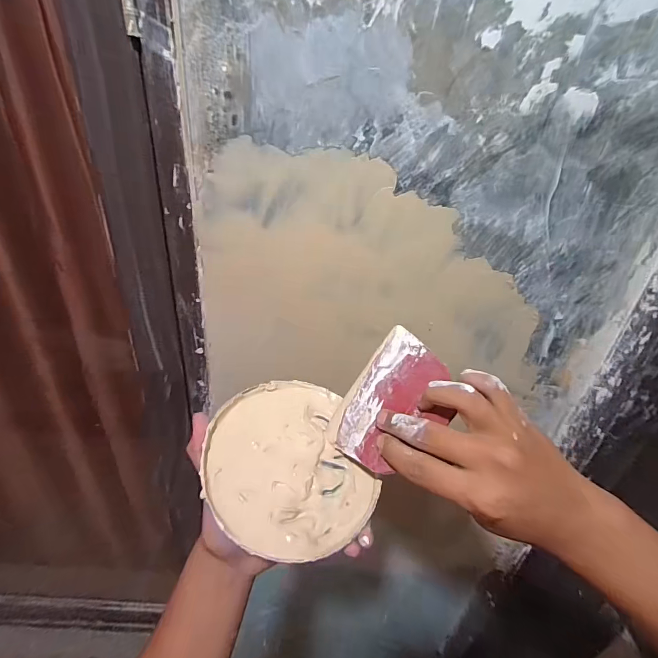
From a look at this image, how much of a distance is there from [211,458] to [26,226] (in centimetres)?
68.5

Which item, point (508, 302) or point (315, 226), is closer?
point (315, 226)

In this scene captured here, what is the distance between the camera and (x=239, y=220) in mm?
431

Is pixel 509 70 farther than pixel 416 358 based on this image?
Yes

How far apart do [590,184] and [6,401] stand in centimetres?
129.5

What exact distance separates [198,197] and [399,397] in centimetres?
32.0

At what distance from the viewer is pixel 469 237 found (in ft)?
1.438

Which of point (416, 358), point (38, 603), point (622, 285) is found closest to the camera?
point (416, 358)

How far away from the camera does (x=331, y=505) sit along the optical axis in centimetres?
30.0

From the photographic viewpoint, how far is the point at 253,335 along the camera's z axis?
52.1 centimetres

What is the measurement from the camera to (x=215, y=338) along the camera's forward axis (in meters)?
0.525

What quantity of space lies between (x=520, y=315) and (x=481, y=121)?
255mm

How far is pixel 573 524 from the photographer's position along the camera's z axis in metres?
0.246

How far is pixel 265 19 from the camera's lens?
33.2cm

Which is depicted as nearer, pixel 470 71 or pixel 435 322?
pixel 470 71

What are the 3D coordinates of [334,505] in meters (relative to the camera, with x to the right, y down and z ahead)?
(0.004, 0.142, 0.301)

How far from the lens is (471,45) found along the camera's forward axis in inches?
13.34

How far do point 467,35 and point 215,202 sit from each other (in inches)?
12.19

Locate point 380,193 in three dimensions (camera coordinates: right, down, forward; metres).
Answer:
(0.060, -0.157, 0.414)

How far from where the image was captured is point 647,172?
0.389 meters

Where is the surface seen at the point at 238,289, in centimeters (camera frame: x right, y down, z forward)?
(-12.0, -5.3, 48.0)

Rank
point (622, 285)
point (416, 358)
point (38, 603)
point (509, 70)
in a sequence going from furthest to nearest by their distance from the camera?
1. point (38, 603)
2. point (622, 285)
3. point (509, 70)
4. point (416, 358)

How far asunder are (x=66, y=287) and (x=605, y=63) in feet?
3.146
